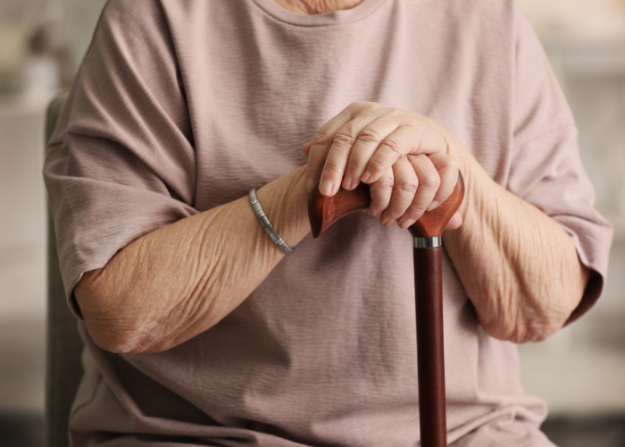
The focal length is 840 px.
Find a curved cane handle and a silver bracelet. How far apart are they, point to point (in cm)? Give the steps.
Curved cane handle: pixel (363, 199), depth ≈ 70.5 cm
Silver bracelet: pixel (267, 223), depth ≈ 77.6 cm
Difference across the image ≈ 8.7 cm
Depth difference = 77.6 - 70.5 = 7.1 cm
Total distance = √(difference across the image² + depth difference²) = √(8.7² + 7.1²) = 11.2 cm
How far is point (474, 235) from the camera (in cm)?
81.5
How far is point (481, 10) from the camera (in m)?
0.891
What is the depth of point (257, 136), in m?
0.845
